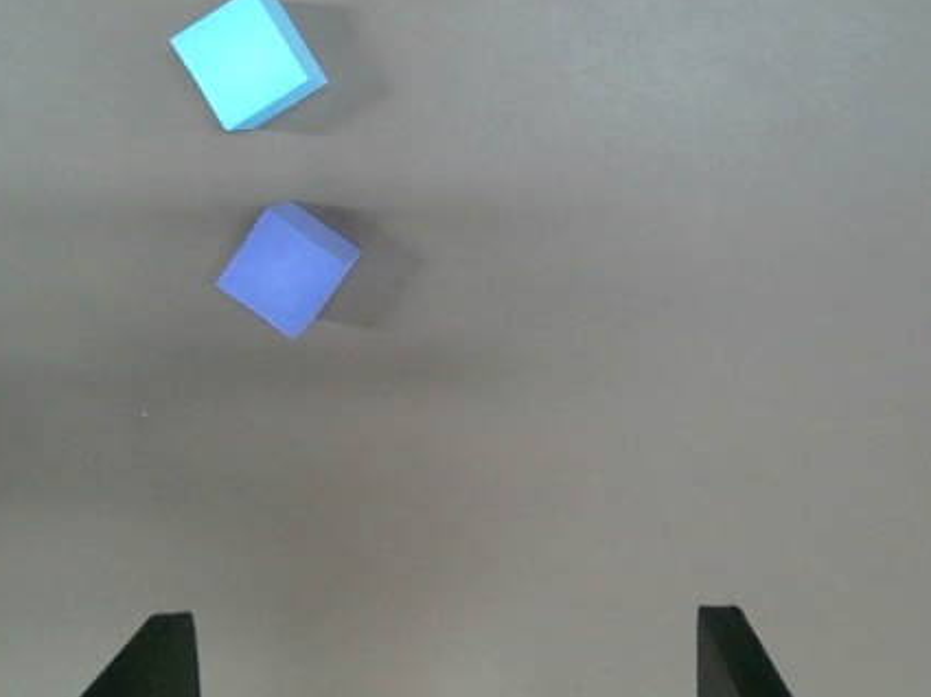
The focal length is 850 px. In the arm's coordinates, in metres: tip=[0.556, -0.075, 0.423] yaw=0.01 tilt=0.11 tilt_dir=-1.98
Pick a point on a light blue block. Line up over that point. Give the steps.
Light blue block: at (244, 53)
Going straight down, the gripper lands at: (510, 266)
Offset right in the image: about -0.153 m
Offset up in the image: about 0.138 m
Image right, in the arm's axes = (cos(yaw), sin(yaw)) = (cos(0.01), sin(0.01)) = (1.000, 0.010)
Image up, in the arm's axes = (-sin(yaw), cos(yaw)) = (-0.010, 1.000)
Move = offset right * image right + offset up * image up = -0.153 * (1.000, 0.010) + 0.138 * (-0.010, 1.000) = (-0.154, 0.136) m
Target = tip + move = (0.556, -0.075) + (-0.154, 0.136) = (0.402, 0.061) m
Distance to move = sqrt((-0.154)^2 + 0.136^2) = 0.205 m
Lined up before the move (within 0.02 m)? 0.205 >= 0.02, so no
